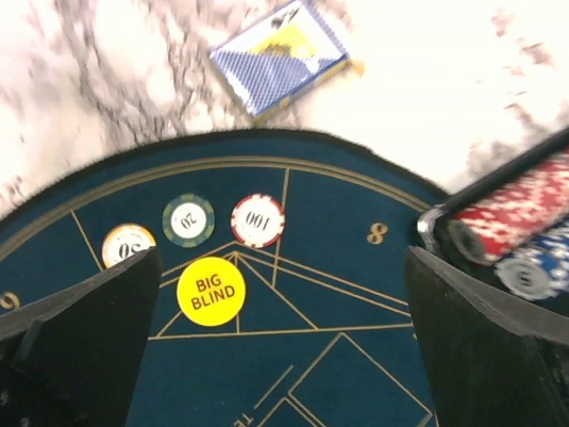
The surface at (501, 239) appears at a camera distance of 27.6 centimeters.
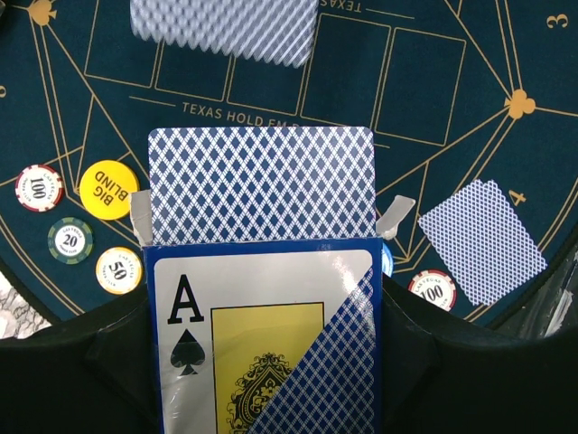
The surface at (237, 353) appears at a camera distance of 9.6 centimeters.
